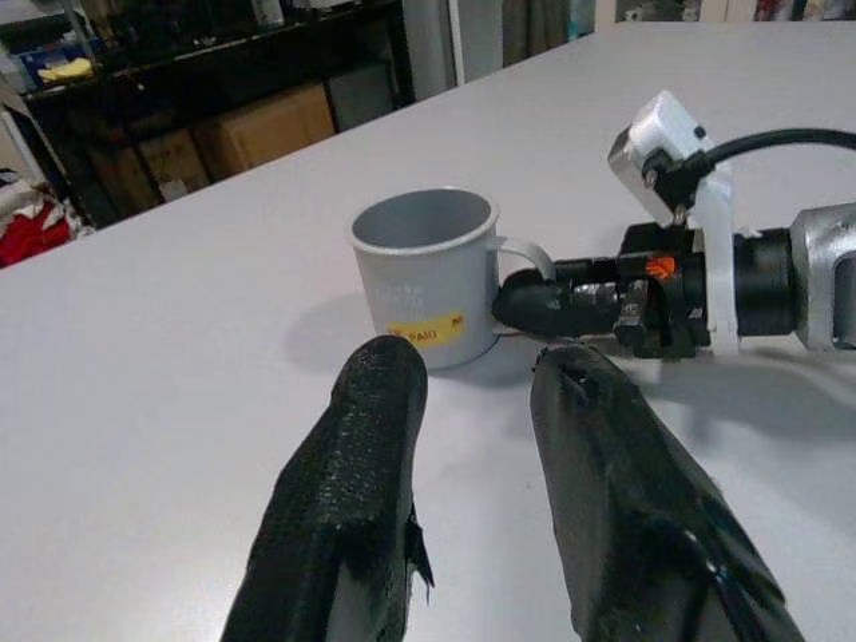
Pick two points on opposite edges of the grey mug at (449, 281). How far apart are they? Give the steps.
Actual span ≈ 10.2 cm
Endpoints: (369, 206), (495, 325)
Span in pixels = √((495 − 369)² + (325 − 206)²) = 173 px
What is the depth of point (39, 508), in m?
0.283
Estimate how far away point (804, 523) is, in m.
0.221
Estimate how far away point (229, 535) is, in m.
0.254
